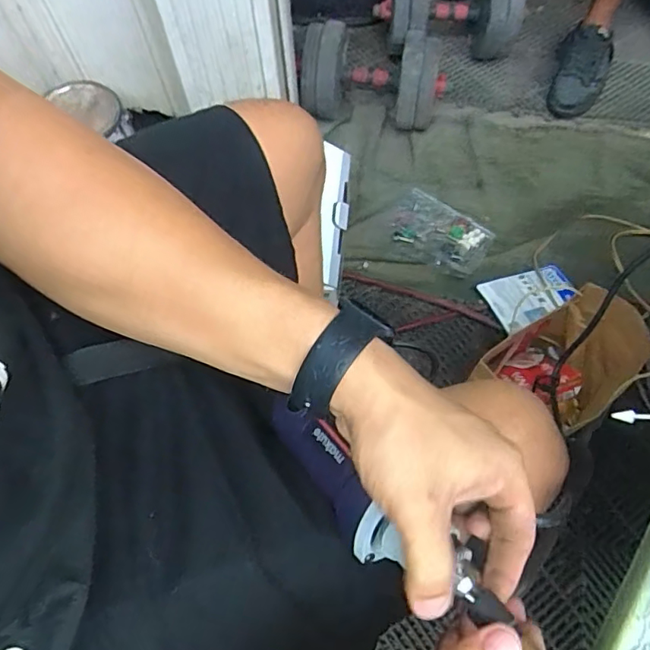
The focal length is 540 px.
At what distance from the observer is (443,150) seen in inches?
49.40

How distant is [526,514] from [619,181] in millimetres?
1145

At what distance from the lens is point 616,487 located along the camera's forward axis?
0.831 m

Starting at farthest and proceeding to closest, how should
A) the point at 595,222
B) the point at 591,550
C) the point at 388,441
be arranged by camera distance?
the point at 595,222 > the point at 591,550 > the point at 388,441

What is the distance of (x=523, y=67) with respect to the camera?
1.307 metres

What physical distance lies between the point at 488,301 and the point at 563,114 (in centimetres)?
57.8

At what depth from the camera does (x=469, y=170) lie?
1179 millimetres

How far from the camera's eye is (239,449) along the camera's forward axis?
0.353 metres

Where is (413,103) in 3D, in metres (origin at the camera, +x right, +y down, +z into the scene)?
(0.192, -0.477, 1.156)

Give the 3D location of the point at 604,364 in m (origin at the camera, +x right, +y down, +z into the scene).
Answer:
(0.447, 0.063, 0.833)

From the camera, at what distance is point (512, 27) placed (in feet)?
4.182

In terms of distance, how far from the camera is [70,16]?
36.90 inches

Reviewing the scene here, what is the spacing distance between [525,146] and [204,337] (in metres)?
1.175

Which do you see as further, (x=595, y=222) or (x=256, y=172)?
(x=595, y=222)

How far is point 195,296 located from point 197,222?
49mm

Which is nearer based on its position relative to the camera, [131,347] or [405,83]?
[131,347]

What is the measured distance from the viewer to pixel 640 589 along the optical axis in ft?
0.926

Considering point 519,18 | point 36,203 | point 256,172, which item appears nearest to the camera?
point 36,203

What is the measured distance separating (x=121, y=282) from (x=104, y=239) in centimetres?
2.4

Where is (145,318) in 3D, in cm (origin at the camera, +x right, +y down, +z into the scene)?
(-9.8, -0.3, 30.0)

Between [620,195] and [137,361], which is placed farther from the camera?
[620,195]

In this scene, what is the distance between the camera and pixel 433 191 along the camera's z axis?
114.2cm

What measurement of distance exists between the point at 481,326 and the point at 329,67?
0.625m
